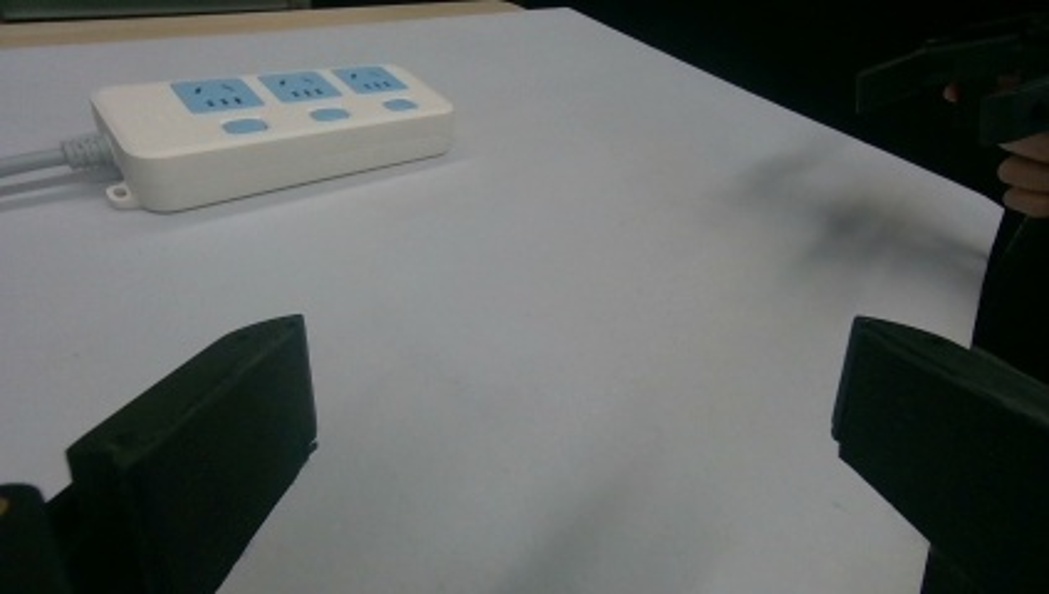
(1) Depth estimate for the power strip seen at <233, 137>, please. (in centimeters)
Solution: The power strip seen at <233, 137> sits about 24.3 cm away.
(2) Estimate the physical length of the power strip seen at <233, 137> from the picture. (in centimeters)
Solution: 16.3 cm, roughly.
